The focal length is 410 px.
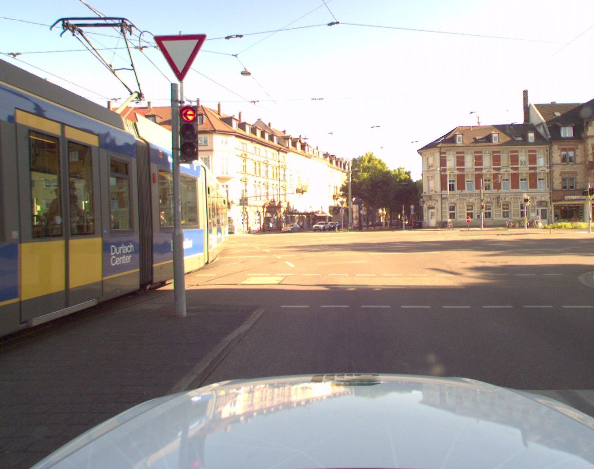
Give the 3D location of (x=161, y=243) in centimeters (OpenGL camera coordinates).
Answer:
(-259, -15, -846)

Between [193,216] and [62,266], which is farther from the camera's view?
[193,216]

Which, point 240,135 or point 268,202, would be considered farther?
point 268,202

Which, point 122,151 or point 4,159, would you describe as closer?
point 4,159

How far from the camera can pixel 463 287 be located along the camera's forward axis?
8464 millimetres

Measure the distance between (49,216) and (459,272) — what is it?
9146 millimetres

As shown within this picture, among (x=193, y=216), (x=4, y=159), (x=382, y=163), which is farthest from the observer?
(x=382, y=163)

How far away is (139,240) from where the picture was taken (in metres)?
7.60

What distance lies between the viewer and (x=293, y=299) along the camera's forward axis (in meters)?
7.74

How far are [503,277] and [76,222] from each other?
8.97 meters

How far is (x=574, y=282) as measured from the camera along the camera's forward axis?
347 inches

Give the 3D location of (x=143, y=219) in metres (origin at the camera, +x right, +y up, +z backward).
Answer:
(-2.71, 0.29, -7.84)

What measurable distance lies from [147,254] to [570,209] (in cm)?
6440

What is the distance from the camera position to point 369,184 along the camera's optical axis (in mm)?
65326

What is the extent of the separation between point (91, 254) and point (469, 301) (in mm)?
6138

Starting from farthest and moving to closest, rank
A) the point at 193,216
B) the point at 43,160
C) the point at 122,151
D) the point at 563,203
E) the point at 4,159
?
the point at 563,203, the point at 193,216, the point at 122,151, the point at 43,160, the point at 4,159

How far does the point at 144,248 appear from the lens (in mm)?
7843

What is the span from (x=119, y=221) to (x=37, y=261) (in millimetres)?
1948

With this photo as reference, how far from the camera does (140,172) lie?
7.70m

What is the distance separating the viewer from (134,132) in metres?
7.84

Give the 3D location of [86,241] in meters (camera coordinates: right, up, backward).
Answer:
(-2.85, -0.08, -6.08)

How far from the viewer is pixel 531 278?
31.4 feet

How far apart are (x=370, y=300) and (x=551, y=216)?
57311 millimetres
